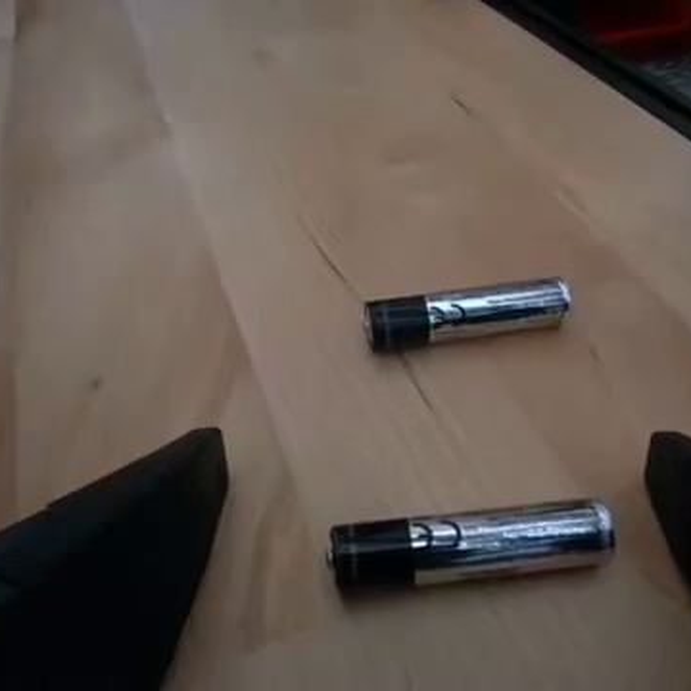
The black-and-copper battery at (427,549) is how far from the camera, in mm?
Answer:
Depth: 92 mm.
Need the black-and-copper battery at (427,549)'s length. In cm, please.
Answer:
close to 4.4 cm
